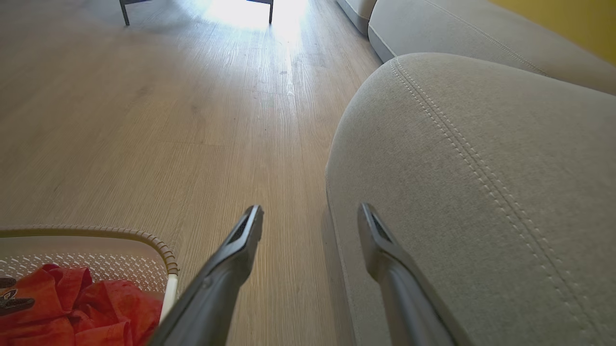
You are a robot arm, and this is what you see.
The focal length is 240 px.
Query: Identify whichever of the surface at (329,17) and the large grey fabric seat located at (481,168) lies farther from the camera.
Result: the surface at (329,17)
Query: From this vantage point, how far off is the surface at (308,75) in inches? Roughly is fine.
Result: about 38 inches
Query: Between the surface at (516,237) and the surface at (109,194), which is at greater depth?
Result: the surface at (109,194)
